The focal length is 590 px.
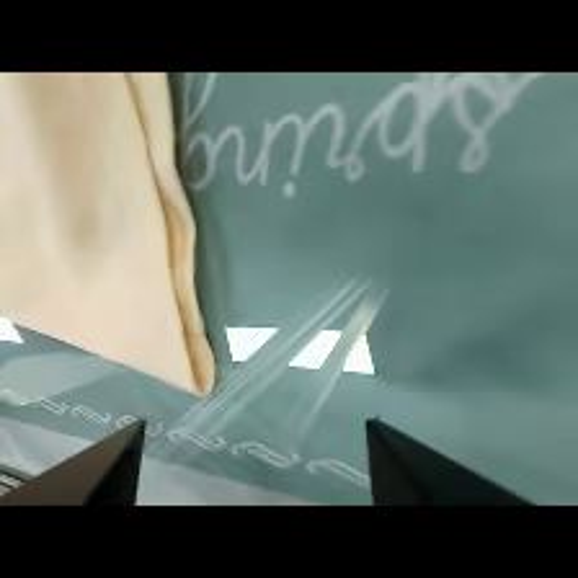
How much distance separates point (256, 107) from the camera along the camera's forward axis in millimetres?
157

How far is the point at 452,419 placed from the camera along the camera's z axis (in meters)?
0.174

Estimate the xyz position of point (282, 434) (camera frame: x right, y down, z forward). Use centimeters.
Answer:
(1.2, 4.3, 22.6)

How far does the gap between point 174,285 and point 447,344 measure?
0.090 meters

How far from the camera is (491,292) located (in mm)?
146

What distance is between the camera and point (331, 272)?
0.172m

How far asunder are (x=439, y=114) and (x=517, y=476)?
0.106 metres

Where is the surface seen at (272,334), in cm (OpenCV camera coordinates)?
(0.7, 0.4, 19.9)

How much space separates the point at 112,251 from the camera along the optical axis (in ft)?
0.681

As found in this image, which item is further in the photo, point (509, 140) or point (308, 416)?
point (308, 416)

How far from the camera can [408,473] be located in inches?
6.19

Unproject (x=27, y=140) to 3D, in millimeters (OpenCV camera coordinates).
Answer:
(-75, -60, 198)

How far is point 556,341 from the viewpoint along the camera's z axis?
0.470 feet

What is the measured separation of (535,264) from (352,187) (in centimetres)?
4.8

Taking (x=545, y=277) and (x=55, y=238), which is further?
(x=55, y=238)

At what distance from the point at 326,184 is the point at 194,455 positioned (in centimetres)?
15.9

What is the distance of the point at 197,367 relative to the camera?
22.0 centimetres

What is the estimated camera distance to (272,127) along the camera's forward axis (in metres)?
0.157

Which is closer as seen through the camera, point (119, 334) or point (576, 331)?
point (576, 331)

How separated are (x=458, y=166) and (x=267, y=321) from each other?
0.084 m

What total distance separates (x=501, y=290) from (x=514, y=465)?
0.192ft
